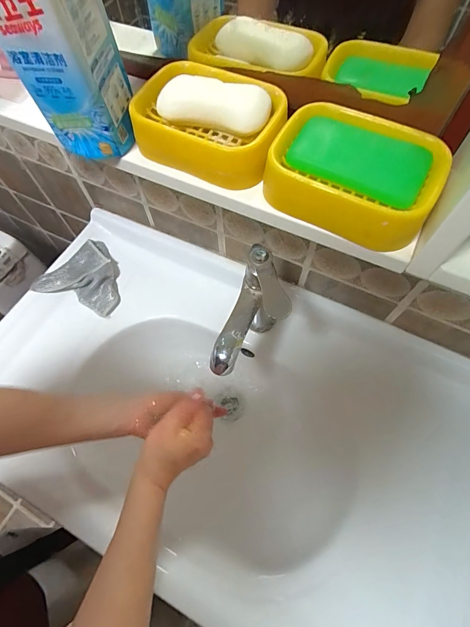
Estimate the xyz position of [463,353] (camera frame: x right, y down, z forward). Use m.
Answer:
(0.351, 0.062, 0.494)

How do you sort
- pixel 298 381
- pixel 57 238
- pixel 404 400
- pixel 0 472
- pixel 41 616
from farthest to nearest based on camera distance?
pixel 57 238 > pixel 298 381 > pixel 404 400 > pixel 0 472 > pixel 41 616

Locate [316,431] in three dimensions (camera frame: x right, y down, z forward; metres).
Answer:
(0.150, 0.216, 0.590)

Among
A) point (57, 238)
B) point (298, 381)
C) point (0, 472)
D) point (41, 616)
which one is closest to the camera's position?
point (41, 616)

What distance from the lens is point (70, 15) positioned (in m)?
0.205

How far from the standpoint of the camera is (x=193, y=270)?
1.947 feet

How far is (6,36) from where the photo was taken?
21.0 centimetres

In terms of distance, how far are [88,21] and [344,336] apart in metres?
0.510

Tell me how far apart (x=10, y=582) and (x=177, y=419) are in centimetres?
27.6

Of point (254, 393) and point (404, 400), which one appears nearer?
point (404, 400)

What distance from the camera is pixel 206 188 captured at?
27.3 centimetres

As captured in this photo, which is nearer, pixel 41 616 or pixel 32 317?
pixel 41 616

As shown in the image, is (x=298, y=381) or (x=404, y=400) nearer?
(x=404, y=400)

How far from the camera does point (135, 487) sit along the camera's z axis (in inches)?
13.60

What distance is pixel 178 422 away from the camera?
0.361m

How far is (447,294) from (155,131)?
390 millimetres

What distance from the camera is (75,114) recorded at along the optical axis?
25.3 cm

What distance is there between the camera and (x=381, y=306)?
49.4 centimetres

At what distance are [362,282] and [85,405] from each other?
0.402m

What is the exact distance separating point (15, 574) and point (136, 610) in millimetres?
212

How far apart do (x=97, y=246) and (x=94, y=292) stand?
0.100 m

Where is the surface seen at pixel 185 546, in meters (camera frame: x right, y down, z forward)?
(-0.069, 0.322, 0.445)

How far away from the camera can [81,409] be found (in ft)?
1.217
